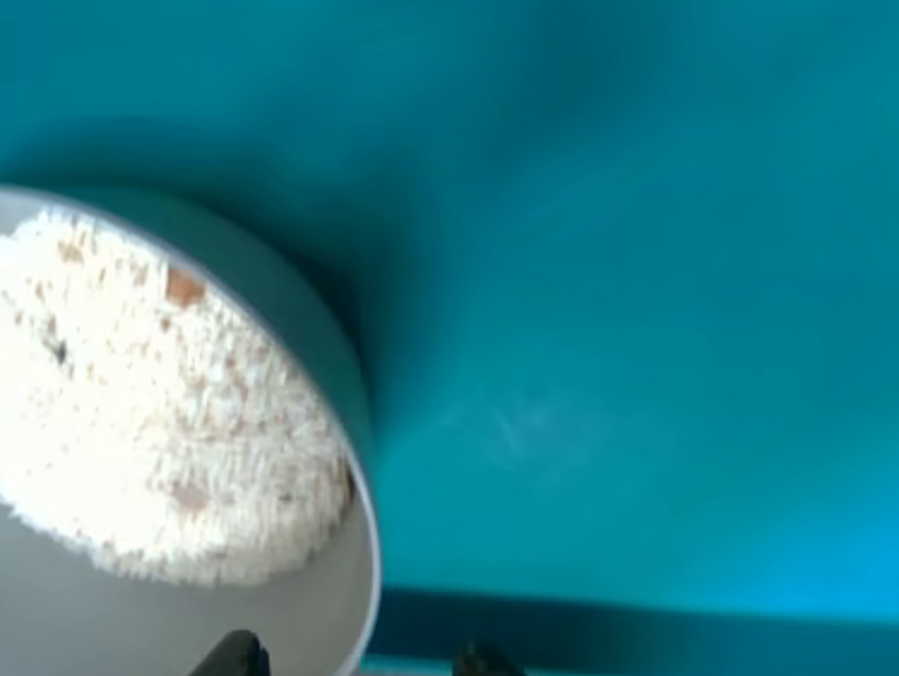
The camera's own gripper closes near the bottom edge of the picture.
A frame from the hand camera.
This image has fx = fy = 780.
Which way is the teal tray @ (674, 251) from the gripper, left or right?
Right
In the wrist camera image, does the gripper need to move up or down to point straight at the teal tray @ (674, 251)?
Up
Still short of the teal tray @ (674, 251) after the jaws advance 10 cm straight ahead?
No
